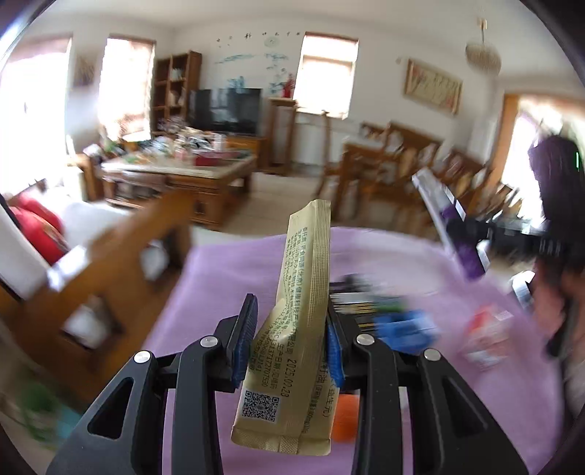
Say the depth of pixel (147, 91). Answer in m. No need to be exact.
approximately 2.79 m
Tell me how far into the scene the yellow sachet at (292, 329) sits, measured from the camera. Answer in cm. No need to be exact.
approximately 9 cm
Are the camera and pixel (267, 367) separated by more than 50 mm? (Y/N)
Y
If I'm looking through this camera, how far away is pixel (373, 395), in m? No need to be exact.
approximately 0.05 m
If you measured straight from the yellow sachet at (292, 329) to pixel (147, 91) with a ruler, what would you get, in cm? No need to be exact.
approximately 463 cm
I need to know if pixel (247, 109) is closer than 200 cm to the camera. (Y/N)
N
